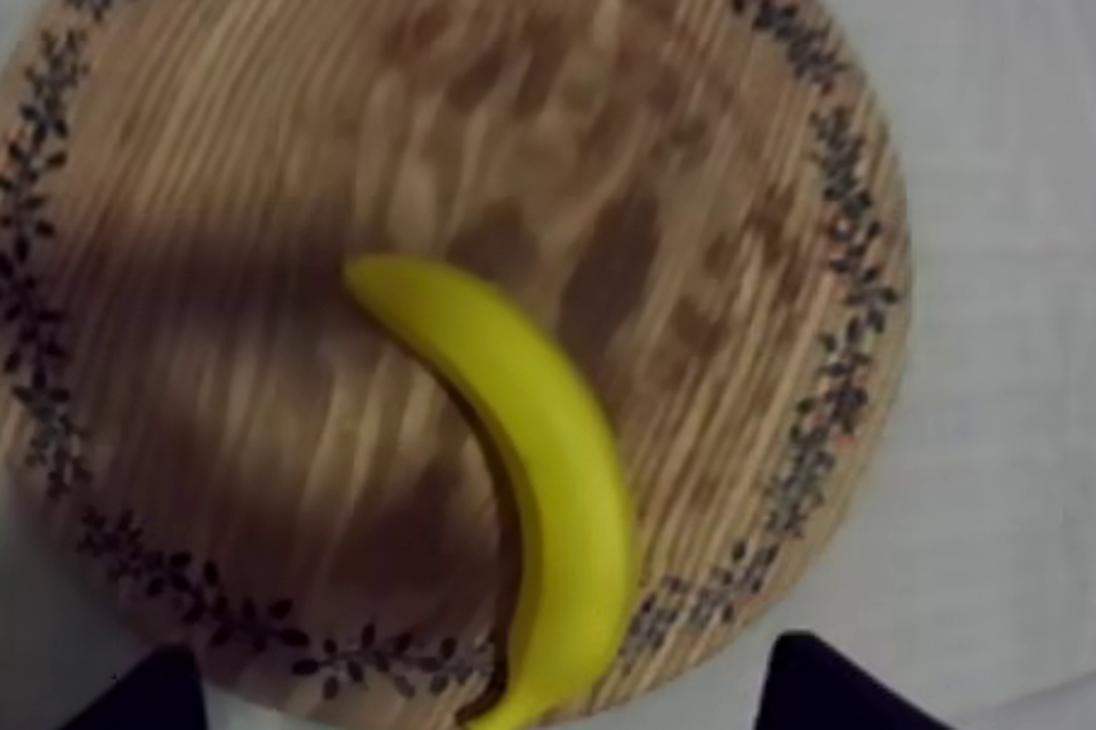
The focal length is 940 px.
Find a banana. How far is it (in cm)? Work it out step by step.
Location: (444, 314)
Edge pixels: (457, 270), (571, 699)
Apparent span = sqrt((571 - 457)^2 + (699 - 270)^2) = 444 px
Real span ≈ 14.0 cm
Depth = focal length * real span / apparent span = 940 * 14.0 / 444 = 29.6 cm
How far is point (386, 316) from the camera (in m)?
0.299
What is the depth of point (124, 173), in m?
0.303
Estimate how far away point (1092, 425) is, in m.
0.319
